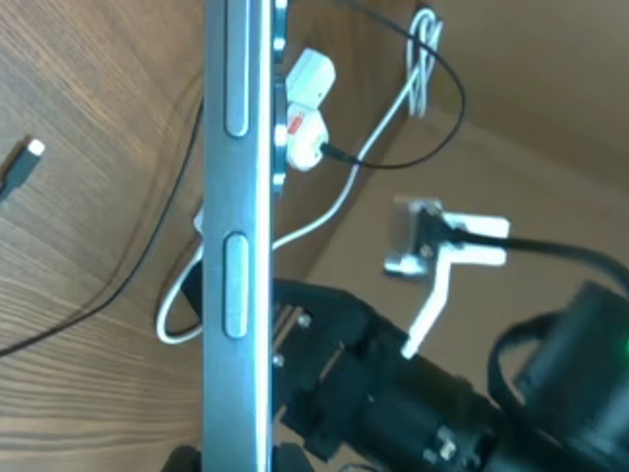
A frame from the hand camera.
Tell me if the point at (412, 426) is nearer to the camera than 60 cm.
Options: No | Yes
Yes
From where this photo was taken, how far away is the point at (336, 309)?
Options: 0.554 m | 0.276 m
0.276 m
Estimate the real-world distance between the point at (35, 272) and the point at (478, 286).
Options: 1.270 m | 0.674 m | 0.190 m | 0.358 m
0.674 m
